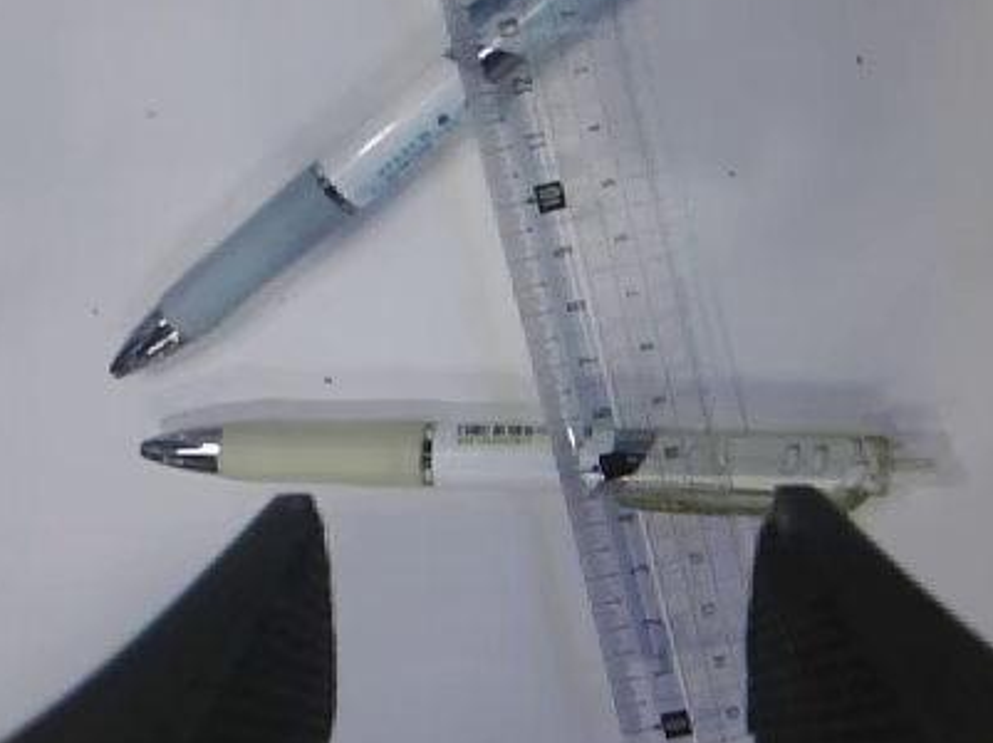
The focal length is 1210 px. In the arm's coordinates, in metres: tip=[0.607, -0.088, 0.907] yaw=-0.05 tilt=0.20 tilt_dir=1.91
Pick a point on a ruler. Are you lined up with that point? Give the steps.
Ruler: at (593, 224)
Spot straight below the gripper: (566, 268)
Error right in the image ≈ 0.005 m
Error up in the image ≈ 0.008 m
Image right, in the arm's axes = (cos(yaw), sin(yaw)) = (cos(-0.05), sin(-0.05)) = (0.999, -0.050)
Image up, in the arm's axes = (-sin(yaw), cos(yaw)) = (0.050, 0.999)
Move = error right × image right + error up × image up = 0.005 × (0.999, -0.050) + 0.008 × (0.050, 0.999) = (0.005, 0.008) m
Target = tip + move = (0.607, -0.088) + (0.005, 0.008) = (0.612, -0.080) m
Length of the move = √(0.005² + 0.008²) = 0.009 m
Lined up (within 0.02 m)? 0.009 < 0.02, so yes
